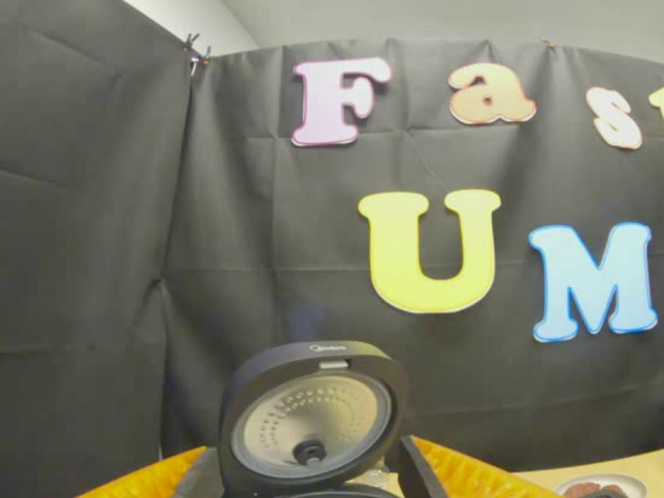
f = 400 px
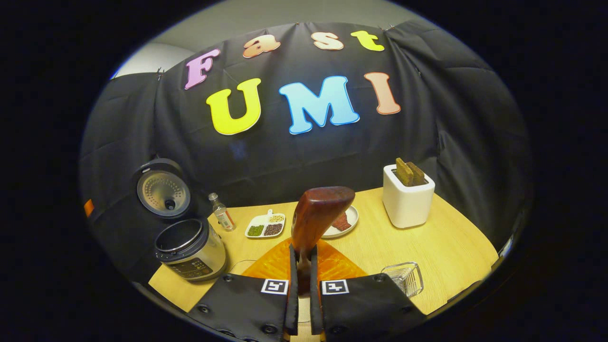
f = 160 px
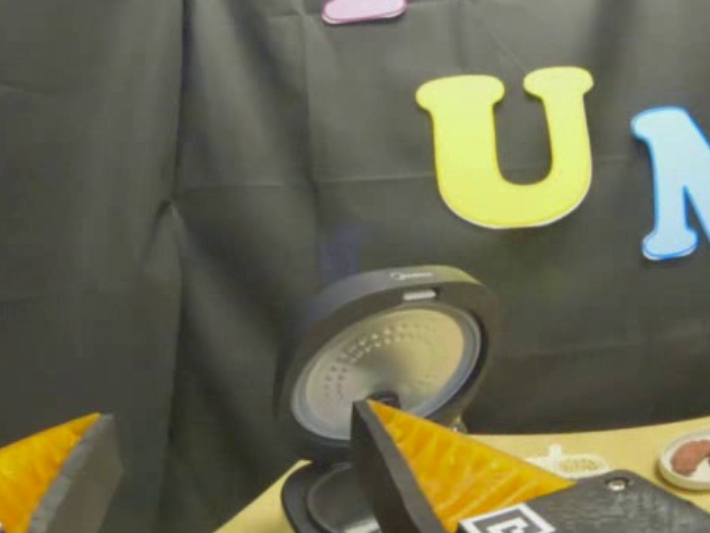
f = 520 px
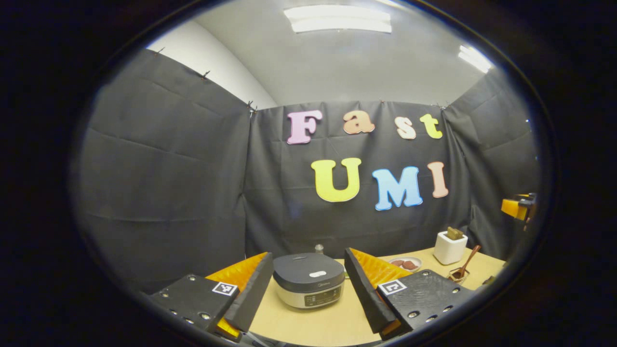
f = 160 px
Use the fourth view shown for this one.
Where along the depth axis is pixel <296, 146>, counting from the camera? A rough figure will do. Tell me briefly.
Looks like 118 cm.
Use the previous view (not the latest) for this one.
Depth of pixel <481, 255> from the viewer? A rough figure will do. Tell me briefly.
94 cm from the camera.
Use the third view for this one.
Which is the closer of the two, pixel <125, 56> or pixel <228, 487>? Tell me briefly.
Pixel <125, 56> is closer to the camera.
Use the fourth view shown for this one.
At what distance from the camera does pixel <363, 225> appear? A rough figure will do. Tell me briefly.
Pixel <363, 225> sits about 93 cm away.
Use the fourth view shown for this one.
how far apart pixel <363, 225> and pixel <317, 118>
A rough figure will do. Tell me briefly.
Straight line: 103 cm.
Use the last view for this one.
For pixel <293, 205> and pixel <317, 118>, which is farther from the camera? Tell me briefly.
Pixel <317, 118> is deeper.
